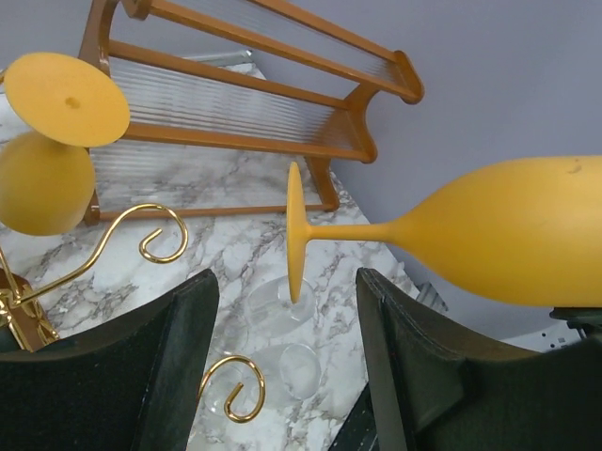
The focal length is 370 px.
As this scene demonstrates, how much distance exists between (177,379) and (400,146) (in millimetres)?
809

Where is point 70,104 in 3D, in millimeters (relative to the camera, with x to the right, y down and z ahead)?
(-166, -89, 259)

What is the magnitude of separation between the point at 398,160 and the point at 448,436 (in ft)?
2.73

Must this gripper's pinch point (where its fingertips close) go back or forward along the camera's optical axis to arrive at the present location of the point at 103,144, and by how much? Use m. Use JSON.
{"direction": "forward", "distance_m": 0.108}

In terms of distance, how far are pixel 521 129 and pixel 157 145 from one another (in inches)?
26.00

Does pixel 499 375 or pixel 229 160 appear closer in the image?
pixel 499 375

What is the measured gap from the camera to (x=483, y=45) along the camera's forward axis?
66.6 centimetres

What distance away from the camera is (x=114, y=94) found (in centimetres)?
27.7

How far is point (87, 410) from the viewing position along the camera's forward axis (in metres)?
0.06

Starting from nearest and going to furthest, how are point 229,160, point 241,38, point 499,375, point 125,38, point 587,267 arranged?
point 499,375 < point 587,267 < point 241,38 < point 125,38 < point 229,160

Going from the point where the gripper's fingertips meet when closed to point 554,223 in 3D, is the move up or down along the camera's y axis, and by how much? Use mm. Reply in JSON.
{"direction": "up", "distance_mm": 21}

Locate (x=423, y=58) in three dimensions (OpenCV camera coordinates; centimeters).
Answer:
(23.9, -34.4, 73.3)

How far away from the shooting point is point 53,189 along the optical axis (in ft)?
1.02

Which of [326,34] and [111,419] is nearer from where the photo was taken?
[111,419]

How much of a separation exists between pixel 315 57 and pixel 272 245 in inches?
13.28

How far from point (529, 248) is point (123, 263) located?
19.52 inches

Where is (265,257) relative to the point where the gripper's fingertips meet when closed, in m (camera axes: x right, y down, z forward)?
(-0.062, 0.031, 0.516)

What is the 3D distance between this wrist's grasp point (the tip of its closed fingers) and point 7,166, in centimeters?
28.6

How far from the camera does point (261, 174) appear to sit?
2.465 feet

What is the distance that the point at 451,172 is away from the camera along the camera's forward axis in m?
0.79

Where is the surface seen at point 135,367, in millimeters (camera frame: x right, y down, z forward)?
(-34, 28, 73)

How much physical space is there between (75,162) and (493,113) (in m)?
0.70

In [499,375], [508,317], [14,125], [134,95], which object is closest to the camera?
[499,375]

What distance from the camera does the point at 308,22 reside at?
51.5cm

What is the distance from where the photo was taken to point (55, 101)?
24.8 cm

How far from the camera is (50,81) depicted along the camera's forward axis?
0.25 metres
